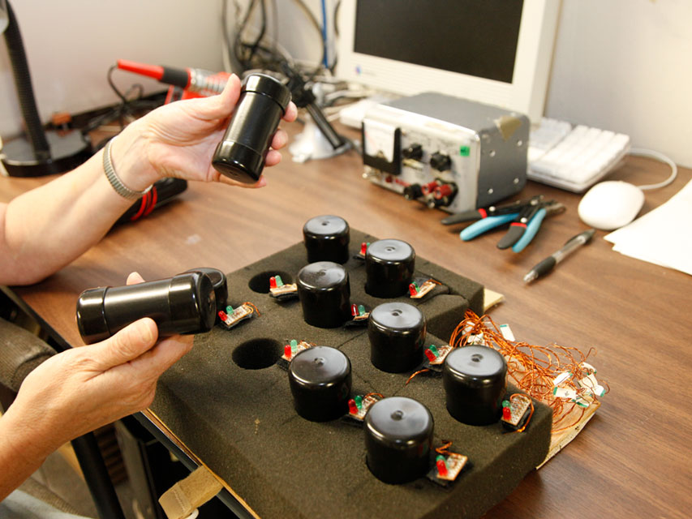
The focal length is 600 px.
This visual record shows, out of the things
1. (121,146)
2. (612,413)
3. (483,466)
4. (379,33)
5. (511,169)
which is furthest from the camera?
(379,33)

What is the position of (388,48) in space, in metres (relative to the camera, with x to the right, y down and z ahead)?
(0.10, -0.48, 1.36)

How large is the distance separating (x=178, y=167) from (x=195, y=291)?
0.37 metres

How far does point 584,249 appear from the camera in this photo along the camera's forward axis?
0.98 meters

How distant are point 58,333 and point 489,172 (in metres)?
0.73

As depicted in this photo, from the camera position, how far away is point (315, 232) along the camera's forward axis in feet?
2.70

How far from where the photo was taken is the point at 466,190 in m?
1.04

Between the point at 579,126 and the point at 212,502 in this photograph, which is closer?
the point at 212,502

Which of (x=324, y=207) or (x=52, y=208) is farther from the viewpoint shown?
(x=324, y=207)

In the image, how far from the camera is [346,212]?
1104mm

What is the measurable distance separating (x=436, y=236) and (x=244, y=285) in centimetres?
37

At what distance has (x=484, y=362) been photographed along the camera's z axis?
574mm

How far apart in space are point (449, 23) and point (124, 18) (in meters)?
0.84

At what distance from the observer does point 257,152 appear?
734mm

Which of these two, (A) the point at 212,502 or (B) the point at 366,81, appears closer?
(A) the point at 212,502

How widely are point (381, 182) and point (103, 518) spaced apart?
2.52 feet

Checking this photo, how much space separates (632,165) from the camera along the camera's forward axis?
4.04 ft

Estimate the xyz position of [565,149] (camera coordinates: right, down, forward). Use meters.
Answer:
(0.43, -0.22, 1.19)

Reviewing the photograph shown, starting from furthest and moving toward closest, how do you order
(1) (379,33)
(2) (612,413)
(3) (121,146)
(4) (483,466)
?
(1) (379,33)
(3) (121,146)
(2) (612,413)
(4) (483,466)

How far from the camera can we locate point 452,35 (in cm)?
122

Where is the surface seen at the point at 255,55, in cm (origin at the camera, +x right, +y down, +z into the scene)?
(-28, -63, 184)

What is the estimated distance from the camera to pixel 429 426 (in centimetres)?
52

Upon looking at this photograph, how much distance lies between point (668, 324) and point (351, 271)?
1.40 feet
